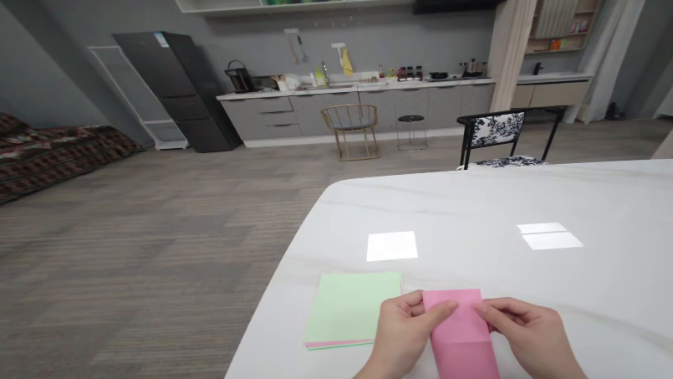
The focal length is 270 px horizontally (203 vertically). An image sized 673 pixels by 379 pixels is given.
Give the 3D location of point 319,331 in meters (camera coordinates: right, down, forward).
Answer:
(-0.024, 0.284, 0.393)

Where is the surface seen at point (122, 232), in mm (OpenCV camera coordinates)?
(-1579, 456, 2424)

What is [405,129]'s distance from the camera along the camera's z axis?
129.89 inches

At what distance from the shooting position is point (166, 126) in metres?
4.433

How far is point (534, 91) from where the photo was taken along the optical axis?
3188mm

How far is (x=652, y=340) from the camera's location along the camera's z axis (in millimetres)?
250

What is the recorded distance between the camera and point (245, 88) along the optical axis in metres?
4.041

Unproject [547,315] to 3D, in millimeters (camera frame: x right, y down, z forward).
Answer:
(221, 178, 226)

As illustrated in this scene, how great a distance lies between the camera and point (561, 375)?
189mm

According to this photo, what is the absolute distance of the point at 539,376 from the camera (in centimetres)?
19.9

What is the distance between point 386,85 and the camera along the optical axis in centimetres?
348.1

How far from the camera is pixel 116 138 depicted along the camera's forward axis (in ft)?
15.544
